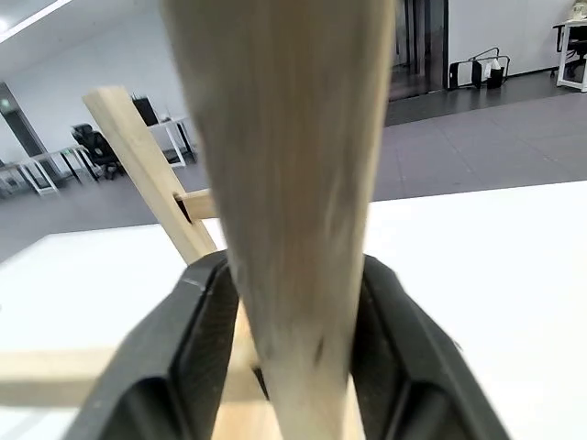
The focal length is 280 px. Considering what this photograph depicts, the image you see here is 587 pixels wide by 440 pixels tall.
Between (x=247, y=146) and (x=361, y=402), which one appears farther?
(x=361, y=402)

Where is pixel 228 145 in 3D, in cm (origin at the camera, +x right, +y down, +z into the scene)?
(-1.1, -1.6, 4.8)

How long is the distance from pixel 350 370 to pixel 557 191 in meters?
0.43

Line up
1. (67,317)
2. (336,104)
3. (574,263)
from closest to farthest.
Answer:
1. (336,104)
2. (574,263)
3. (67,317)

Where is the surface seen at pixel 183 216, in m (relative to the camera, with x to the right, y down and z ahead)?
(-0.077, -0.013, 0.198)

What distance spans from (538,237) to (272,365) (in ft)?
1.14

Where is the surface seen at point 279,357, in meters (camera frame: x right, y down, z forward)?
(-0.003, 0.031, 0.071)

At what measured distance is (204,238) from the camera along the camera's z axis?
21.7cm

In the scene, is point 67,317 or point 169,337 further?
point 67,317

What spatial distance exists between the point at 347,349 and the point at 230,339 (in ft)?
0.11

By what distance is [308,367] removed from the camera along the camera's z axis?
0.07 metres

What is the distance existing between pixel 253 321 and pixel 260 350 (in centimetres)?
1.1

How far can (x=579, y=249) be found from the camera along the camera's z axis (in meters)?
0.27

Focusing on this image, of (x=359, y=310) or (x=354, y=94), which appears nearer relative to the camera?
(x=354, y=94)

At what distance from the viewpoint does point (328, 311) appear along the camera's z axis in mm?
62

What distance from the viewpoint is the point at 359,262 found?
0.06m

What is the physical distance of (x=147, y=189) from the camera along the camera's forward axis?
180 mm

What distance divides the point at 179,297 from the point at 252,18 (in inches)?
2.25

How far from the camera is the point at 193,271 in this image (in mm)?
74

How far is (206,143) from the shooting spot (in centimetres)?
4.9

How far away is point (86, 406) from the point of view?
0.05m

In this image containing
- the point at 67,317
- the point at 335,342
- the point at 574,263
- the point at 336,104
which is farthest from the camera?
the point at 67,317
